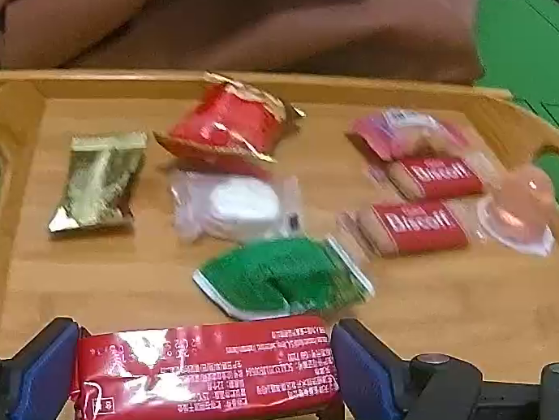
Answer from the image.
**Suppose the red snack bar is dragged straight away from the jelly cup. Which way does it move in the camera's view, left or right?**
Left

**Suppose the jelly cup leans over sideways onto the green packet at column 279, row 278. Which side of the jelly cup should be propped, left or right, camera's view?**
Left

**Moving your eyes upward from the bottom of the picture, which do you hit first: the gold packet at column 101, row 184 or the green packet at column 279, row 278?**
The green packet

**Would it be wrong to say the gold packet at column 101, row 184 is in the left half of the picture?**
No

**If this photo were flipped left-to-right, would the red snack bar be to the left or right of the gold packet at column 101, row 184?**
Left

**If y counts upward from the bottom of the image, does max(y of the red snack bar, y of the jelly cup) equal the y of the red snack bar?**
No

